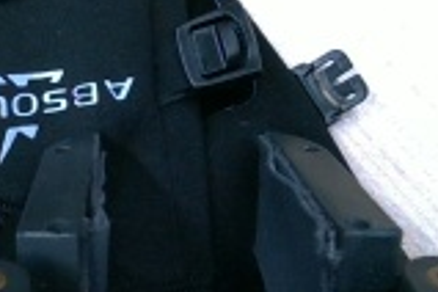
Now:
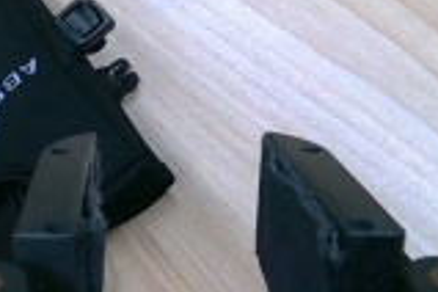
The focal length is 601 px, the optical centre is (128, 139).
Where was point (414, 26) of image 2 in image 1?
out of view
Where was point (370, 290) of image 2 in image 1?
on the gripper
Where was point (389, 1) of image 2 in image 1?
out of view
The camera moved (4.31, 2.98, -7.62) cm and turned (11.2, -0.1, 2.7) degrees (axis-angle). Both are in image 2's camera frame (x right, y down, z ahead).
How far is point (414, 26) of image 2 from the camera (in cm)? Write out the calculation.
Same point in image 1: out of view, so can't triangulate
Depth by eye ≈ 18.9 cm
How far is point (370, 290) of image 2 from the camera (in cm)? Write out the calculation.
Same point in image 1: it moves with the camera, so can't triangulate
Depth by eye ≈ 7.2 cm
